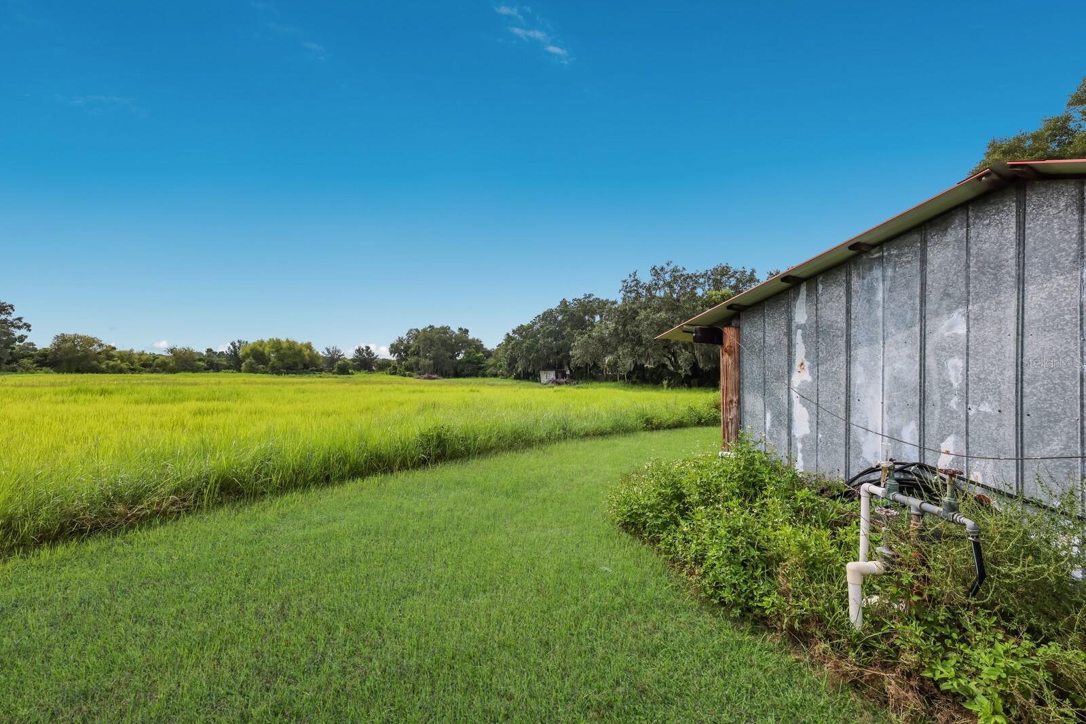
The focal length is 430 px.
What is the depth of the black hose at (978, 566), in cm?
192.2
